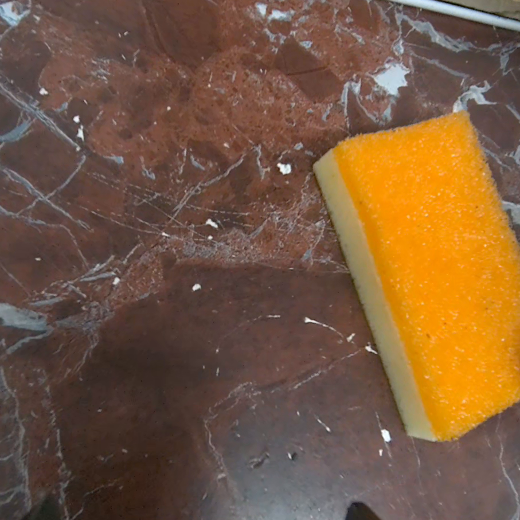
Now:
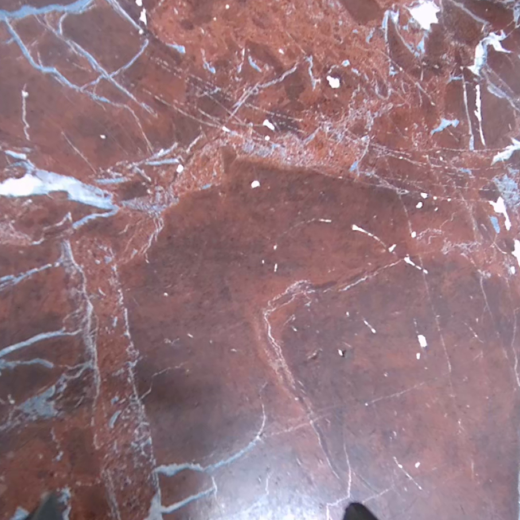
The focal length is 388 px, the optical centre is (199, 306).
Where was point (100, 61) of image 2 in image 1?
[36, 184]
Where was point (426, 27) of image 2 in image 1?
[393, 92]
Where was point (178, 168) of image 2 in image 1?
[114, 280]
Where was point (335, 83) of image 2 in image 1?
[286, 170]
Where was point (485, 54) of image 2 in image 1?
[464, 110]
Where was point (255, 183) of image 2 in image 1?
[197, 286]
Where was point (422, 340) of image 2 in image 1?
[386, 434]
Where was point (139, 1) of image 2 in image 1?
[76, 118]
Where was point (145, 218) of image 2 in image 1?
[80, 335]
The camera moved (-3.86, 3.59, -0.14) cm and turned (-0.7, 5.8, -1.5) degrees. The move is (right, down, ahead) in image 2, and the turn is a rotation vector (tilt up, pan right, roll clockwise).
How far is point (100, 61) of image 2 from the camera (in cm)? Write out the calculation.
Same point in image 1: (36, 184)
Lens distortion: small, but non-square pixels can throw off triangulation
Depth ≈ 13.9 cm
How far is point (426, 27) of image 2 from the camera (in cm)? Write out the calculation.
Same point in image 1: (393, 92)
Lens distortion: small, but non-square pixels can throw off triangulation
Depth ≈ 19.8 cm
